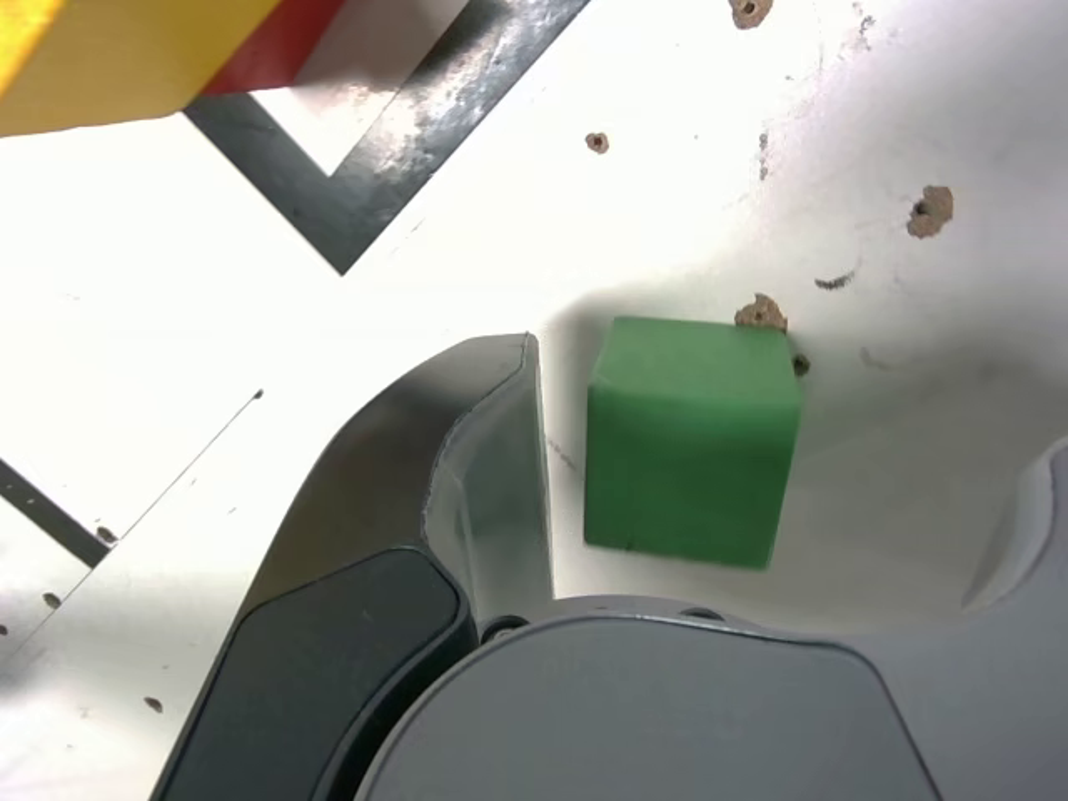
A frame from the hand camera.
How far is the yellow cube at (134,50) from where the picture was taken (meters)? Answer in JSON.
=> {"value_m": 0.093}
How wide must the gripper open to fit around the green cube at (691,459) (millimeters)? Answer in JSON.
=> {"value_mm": 40}
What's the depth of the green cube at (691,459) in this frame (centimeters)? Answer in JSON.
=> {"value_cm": 12.8}
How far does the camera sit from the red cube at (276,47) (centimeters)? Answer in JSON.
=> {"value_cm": 13.0}
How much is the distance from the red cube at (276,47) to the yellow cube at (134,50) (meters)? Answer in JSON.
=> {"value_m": 0.043}
